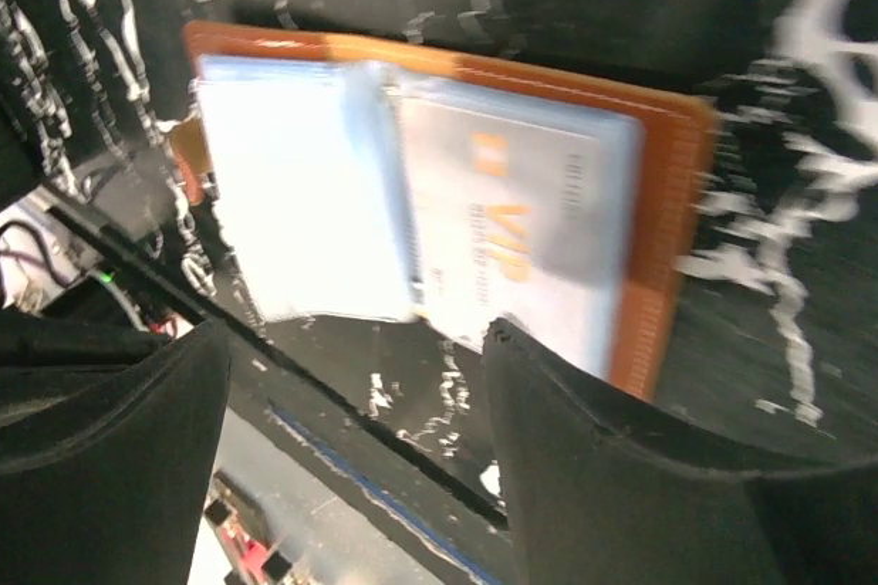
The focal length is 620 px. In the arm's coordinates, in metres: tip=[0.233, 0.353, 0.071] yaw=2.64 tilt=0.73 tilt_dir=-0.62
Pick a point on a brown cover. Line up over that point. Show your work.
Brown cover: pixel (676, 117)
Going straight down, the gripper lands at: (460, 232)
Offset right in the picture ≈ 0.041 m
Offset up in the picture ≈ 0.053 m
Picture right, in the arm's axes = (cos(yaw), sin(yaw)) = (cos(2.64), sin(2.64)) = (-0.877, 0.481)
Picture up, in the arm's axes = (-sin(yaw), cos(yaw)) = (-0.481, -0.877)
Move = offset right · picture right + offset up · picture up = 0.041 · (-0.877, 0.481) + 0.053 · (-0.481, -0.877) = (-0.061, -0.027) m
Target = tip + move = (0.233, 0.353) + (-0.061, -0.027) = (0.172, 0.326) m
Distance to move = √((-0.061)² + (-0.027)²) = 0.067 m
Lined up before moving (within 0.02 m)? 0.067 ≥ 0.02, so no
